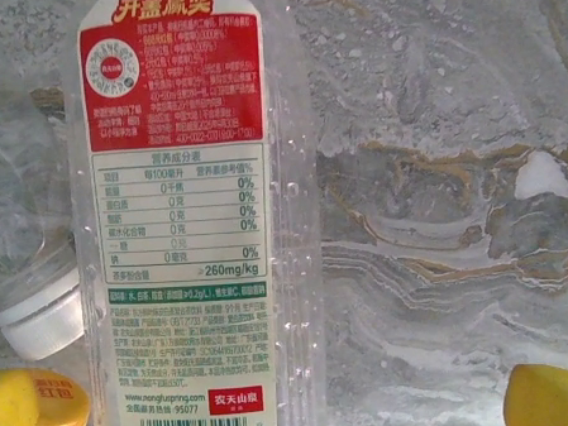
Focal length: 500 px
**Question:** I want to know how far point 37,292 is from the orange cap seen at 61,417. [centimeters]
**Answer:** 3.6 cm

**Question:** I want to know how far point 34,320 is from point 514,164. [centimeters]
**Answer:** 16.9 cm

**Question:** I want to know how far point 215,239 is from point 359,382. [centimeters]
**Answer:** 10.1 cm

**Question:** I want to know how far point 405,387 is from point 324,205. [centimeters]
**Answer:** 7.5 cm

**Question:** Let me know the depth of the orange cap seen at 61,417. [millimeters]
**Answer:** 139 mm

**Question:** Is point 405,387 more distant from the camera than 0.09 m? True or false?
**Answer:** true

